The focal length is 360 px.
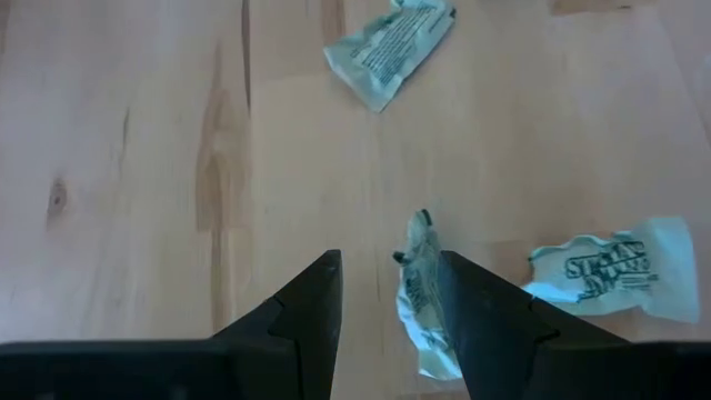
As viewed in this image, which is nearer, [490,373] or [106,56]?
[490,373]

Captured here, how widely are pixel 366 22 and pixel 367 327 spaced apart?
12.4cm

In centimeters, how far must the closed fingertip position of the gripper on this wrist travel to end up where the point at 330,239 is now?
3.1

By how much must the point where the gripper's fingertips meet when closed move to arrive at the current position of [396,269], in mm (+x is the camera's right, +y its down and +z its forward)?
(3, 4, 18)

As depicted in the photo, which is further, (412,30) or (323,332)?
(412,30)

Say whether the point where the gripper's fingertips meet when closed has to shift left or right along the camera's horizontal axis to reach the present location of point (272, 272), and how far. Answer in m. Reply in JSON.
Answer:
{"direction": "left", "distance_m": 0.041}

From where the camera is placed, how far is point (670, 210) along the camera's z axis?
12.5cm

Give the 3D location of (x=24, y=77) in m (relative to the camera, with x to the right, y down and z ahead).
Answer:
(-0.150, -0.057, 0.160)

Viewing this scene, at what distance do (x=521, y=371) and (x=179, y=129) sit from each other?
0.146 m

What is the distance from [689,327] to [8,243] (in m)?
0.249

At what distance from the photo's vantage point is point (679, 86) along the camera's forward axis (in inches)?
5.35

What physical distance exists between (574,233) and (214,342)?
128 mm

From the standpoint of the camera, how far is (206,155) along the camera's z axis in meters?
0.144

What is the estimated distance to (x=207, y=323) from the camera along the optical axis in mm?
128

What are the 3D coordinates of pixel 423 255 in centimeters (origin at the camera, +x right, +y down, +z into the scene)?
(2.2, 1.7, 12.0)

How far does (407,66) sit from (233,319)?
11.6cm

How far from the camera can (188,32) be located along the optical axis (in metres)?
0.159

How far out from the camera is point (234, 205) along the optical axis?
13.8 centimetres

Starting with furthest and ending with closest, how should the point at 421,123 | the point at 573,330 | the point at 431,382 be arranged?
1. the point at 421,123
2. the point at 431,382
3. the point at 573,330

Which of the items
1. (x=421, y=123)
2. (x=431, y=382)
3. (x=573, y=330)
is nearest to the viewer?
(x=573, y=330)

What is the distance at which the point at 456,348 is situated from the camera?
0.092 m

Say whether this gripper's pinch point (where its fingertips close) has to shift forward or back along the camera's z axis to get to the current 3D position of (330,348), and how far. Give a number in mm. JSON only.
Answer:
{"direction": "back", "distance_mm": 26}

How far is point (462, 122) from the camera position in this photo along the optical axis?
0.456 ft

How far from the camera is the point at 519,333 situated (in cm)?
6.2

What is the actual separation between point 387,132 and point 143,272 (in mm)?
106

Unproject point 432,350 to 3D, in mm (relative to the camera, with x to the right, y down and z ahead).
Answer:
(23, 47, 114)

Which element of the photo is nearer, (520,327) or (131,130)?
(520,327)
